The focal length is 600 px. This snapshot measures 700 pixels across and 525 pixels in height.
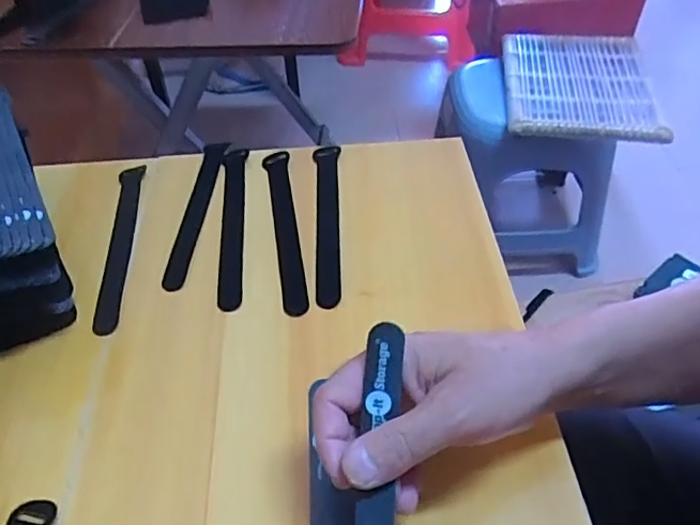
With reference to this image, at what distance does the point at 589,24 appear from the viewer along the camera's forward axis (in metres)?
1.122

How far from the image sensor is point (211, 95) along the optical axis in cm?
155.7

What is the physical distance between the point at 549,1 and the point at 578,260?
1.601ft

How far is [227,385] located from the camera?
15.25 inches

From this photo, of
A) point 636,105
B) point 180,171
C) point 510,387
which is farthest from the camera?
point 636,105

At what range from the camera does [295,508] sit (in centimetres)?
33.6

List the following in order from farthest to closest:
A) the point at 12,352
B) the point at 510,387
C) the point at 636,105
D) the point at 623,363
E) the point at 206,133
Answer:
the point at 206,133
the point at 636,105
the point at 12,352
the point at 623,363
the point at 510,387

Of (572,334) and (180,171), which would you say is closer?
(572,334)

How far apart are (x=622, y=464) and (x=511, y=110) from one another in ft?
1.774

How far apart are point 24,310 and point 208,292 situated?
0.412 ft

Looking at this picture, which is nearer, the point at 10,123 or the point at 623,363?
the point at 623,363

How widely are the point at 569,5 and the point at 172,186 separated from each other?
90.2cm

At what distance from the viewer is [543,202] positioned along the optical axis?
4.282 ft

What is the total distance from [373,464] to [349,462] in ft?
0.038

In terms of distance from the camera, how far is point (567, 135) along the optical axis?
2.960 ft

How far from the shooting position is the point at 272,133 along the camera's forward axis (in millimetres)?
1502

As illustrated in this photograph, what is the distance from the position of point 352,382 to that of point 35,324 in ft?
0.813

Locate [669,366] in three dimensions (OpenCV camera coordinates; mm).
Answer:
(179, 58, 342)

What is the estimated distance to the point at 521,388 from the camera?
292 mm

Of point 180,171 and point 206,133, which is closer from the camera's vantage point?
point 180,171

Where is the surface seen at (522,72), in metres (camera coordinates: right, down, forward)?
(0.288, -0.319, 1.010)

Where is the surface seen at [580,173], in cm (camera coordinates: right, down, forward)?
(36.7, -14.2, 96.7)

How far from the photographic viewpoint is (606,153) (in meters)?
0.946
